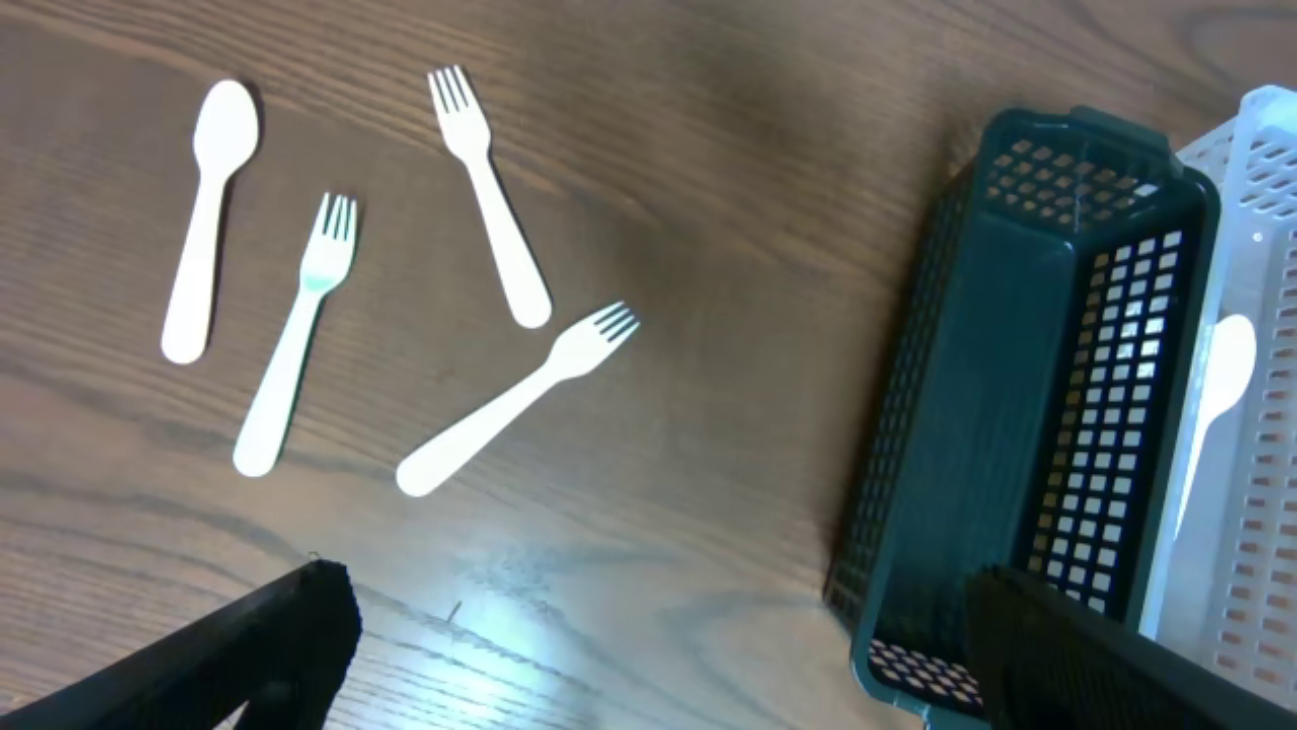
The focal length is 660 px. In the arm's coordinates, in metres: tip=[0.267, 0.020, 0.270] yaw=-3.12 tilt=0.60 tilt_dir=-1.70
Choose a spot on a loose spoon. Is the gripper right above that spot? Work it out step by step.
Loose spoon: at (203, 224)
Going straight down, the gripper lands at: (600, 494)
Gap right in the image: about -0.227 m
Gap up in the image: about 0.149 m
Image right, in the arm's axes = (cos(yaw), sin(yaw)) = (cos(-3.12), sin(-3.12)) = (-1.000, -0.022)
Image up, in the arm's axes = (-sin(yaw), cos(yaw)) = (0.022, -1.000)
Move = gap right * image right + gap up * image up = -0.227 * (-1.000, -0.022) + 0.149 * (0.022, -1.000) = (0.230, -0.144) m
New position = tip + move = (0.267, 0.020) + (0.230, -0.144) = (0.497, -0.124) m
Length of the move = sqrt(0.230^2 + (-0.144)^2) = 0.271 m
Lined up (within 0.02 m)? 0.271 >= 0.02, so no
